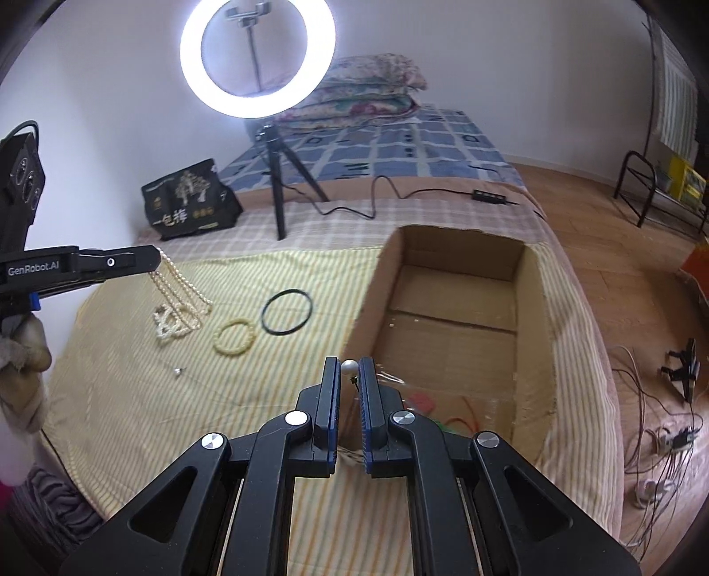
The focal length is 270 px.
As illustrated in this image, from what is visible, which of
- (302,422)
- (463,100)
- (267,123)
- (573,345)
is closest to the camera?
(302,422)

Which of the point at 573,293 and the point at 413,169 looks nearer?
the point at 573,293

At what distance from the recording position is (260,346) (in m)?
0.311

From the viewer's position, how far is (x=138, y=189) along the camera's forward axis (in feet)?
1.856

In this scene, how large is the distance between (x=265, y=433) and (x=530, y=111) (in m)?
1.836

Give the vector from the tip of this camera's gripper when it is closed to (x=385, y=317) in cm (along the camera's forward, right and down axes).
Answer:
(17.6, 4.0, -1.0)

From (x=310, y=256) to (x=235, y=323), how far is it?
148 mm

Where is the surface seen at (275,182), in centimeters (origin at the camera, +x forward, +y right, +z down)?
(43.2, -12.7, -19.3)

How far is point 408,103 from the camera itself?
882 mm

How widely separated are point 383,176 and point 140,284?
1.886 ft

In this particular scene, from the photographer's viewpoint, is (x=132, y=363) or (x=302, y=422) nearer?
(x=302, y=422)

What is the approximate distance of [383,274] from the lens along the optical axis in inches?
11.52

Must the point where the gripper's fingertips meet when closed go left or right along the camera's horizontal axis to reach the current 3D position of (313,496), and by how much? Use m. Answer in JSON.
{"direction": "left", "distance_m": 0.033}

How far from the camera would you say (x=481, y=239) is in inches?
11.48

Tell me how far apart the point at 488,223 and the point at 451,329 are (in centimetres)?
23.9

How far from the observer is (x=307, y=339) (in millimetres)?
306

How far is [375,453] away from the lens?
69 millimetres

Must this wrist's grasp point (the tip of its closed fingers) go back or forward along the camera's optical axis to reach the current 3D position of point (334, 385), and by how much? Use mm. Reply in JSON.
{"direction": "back", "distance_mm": 31}

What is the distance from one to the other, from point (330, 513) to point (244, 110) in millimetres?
537

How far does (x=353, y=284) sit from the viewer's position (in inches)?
13.96

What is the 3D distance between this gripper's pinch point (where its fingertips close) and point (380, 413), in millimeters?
48

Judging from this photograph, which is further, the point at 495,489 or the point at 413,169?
the point at 413,169

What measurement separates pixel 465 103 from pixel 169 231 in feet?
5.113

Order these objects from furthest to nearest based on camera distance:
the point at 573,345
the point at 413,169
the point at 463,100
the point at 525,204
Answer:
the point at 463,100, the point at 413,169, the point at 525,204, the point at 573,345

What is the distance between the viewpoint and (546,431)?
0.144 m

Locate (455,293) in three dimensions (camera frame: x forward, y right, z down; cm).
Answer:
(31.1, 12.8, -0.1)

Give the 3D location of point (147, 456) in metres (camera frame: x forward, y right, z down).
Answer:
(0.218, -0.245, 0.196)
